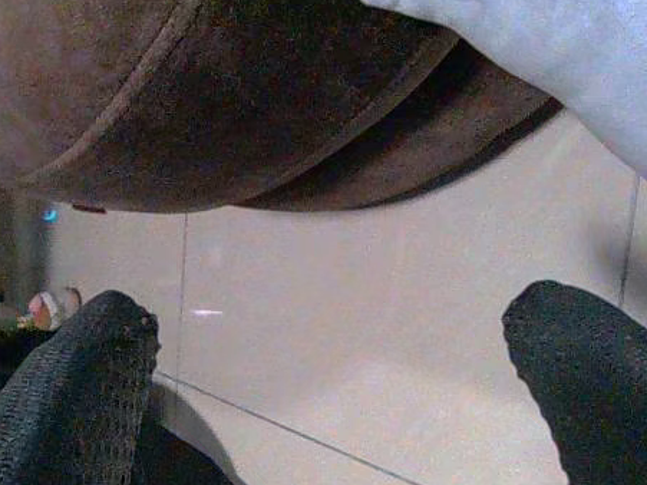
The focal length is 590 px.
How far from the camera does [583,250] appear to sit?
46.8 centimetres

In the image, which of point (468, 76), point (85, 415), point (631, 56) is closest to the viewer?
point (85, 415)

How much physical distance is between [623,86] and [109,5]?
0.18m

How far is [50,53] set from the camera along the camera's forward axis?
24.5cm

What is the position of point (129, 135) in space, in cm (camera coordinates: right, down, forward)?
(-8.9, -4.9, 26.7)

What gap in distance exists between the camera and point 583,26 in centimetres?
18.7

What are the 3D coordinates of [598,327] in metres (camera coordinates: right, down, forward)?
(0.038, 0.012, 0.082)

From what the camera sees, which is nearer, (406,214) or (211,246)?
(406,214)

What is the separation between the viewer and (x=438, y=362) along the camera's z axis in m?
0.55

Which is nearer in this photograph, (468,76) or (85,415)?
(85,415)

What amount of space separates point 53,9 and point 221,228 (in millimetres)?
559

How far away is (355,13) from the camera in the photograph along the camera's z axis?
0.811 ft

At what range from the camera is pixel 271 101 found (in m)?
0.27

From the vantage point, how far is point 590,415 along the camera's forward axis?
8.1 cm

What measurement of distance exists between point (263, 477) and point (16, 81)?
1.916ft

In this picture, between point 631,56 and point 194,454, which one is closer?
point 631,56

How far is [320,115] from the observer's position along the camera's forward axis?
11.78 inches

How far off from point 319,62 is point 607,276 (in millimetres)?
312

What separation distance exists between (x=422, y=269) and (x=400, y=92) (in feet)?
0.90

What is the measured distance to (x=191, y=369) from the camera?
82.3 centimetres

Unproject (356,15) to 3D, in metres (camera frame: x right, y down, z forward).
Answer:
(0.013, -0.093, 0.248)

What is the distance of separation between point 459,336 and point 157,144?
35.4 centimetres

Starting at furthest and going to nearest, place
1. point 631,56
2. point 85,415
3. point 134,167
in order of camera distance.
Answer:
point 134,167 > point 631,56 > point 85,415
